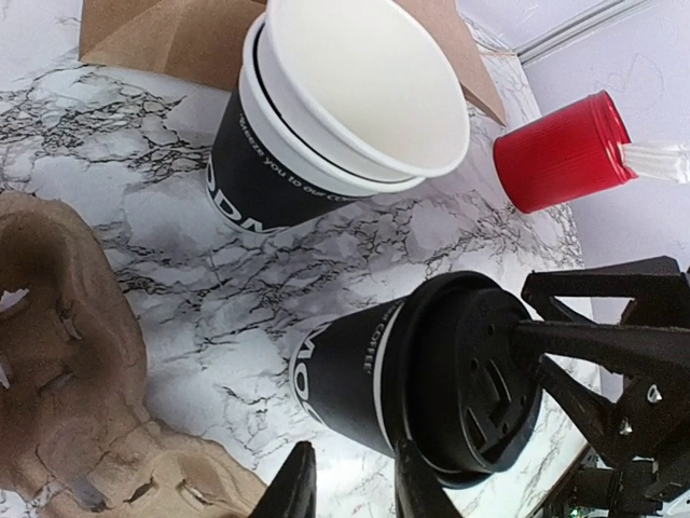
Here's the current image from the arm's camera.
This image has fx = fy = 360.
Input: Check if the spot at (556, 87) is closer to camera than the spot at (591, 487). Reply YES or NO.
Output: NO
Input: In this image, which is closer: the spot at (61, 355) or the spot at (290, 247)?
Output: spot at (61, 355)
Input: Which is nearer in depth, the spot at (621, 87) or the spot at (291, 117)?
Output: spot at (291, 117)
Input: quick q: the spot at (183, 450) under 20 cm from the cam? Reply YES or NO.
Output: YES
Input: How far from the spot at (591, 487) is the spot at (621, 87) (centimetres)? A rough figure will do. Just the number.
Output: 67
